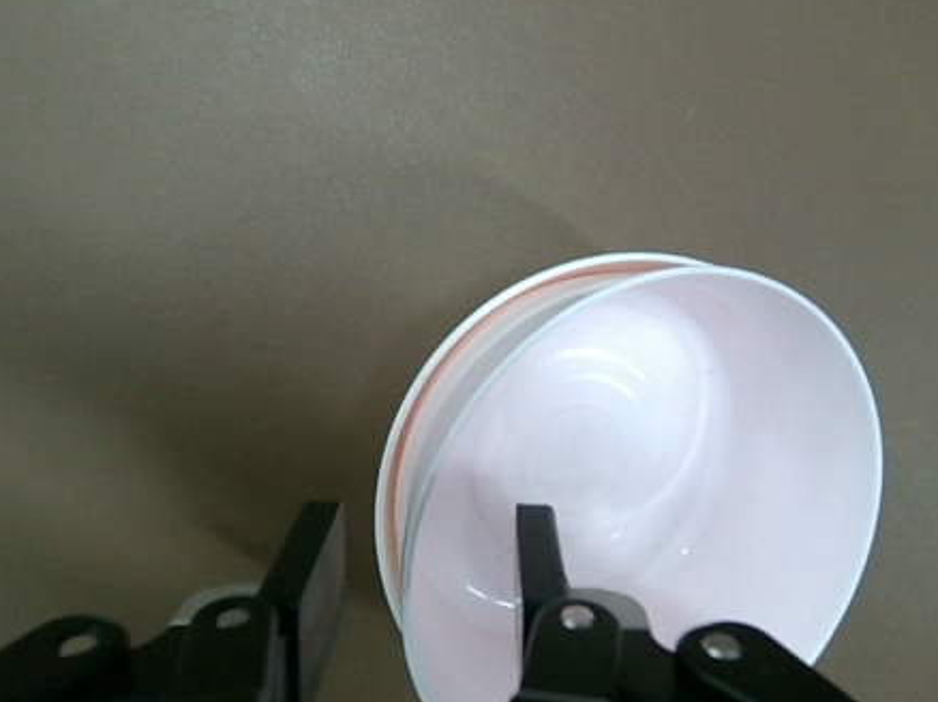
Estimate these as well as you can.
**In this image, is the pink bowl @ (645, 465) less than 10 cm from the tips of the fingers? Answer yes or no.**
Yes.

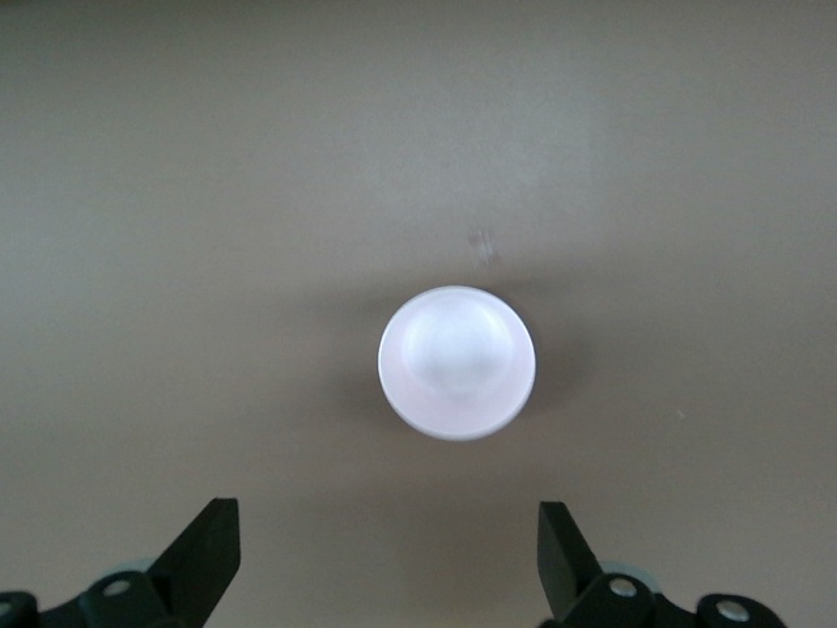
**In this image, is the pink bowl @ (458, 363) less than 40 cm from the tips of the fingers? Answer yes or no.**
Yes.

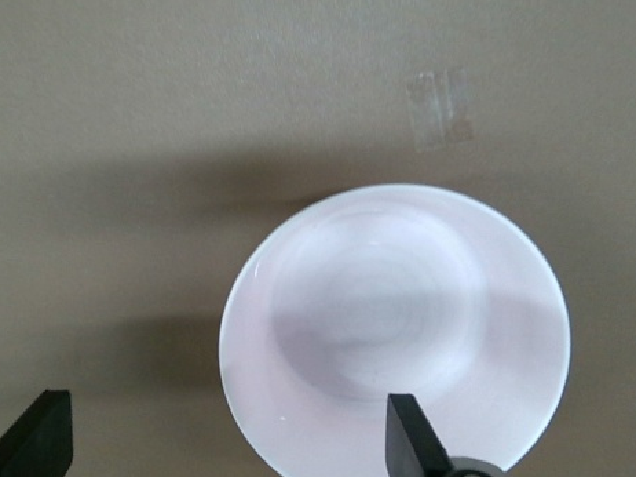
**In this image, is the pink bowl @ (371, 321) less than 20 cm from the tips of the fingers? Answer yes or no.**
Yes.

